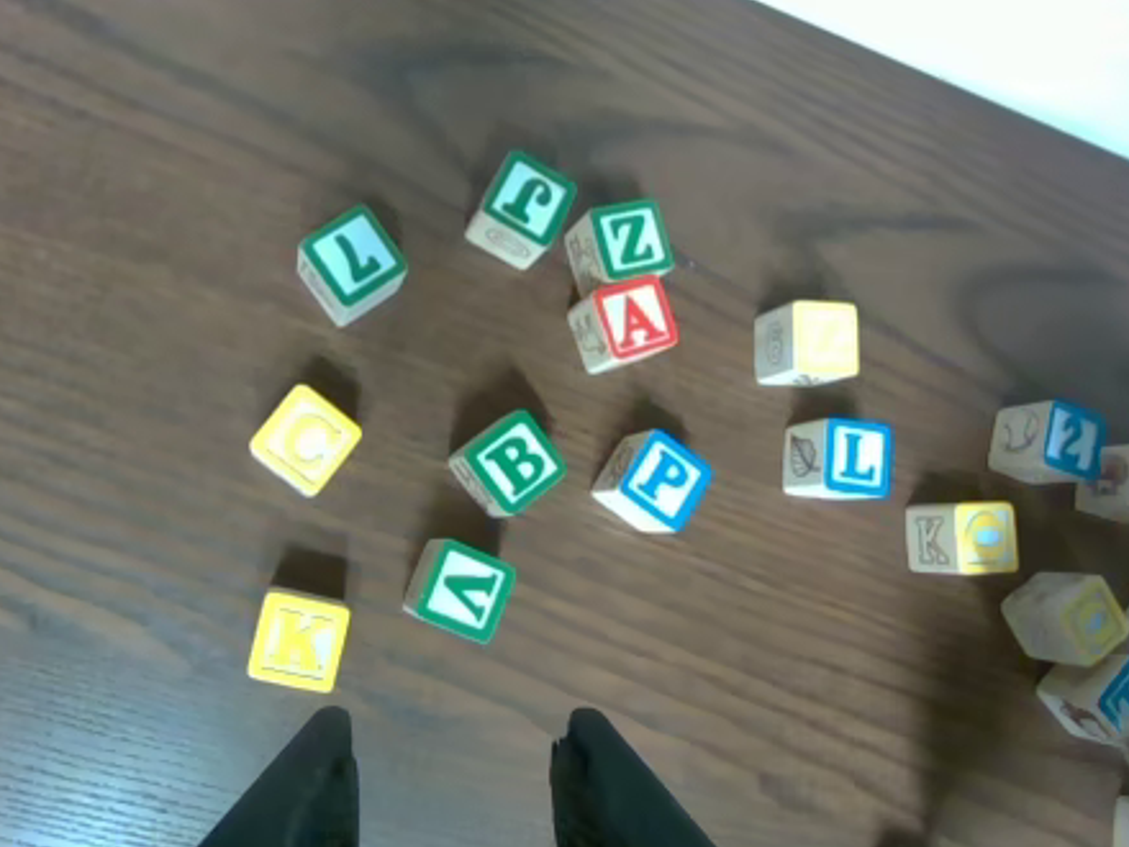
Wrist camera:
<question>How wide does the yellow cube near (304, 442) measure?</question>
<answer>2.9 centimetres</answer>
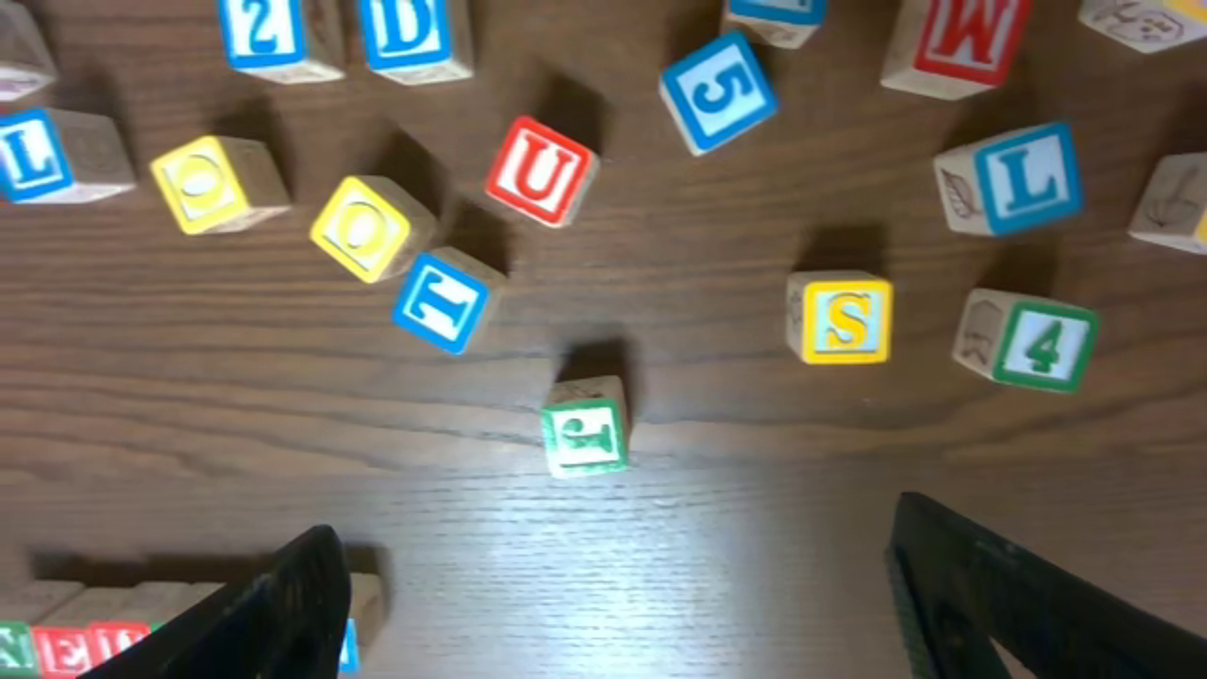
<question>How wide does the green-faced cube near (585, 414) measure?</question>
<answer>3.3 centimetres</answer>
